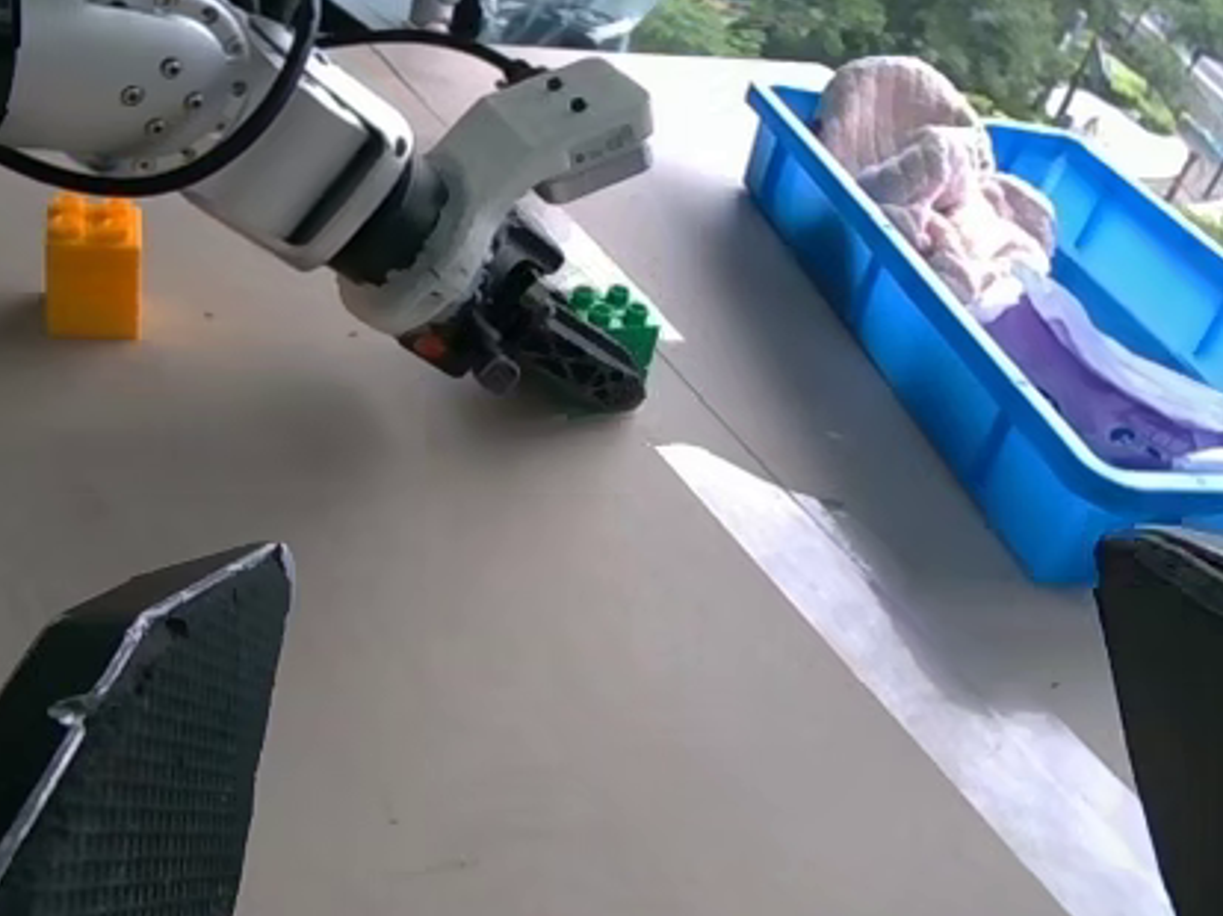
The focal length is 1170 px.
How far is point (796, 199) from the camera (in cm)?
58.9
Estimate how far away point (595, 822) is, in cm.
29.7
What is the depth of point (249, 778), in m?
0.090
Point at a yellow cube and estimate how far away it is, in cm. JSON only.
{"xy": [93, 246], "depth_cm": 38.0}
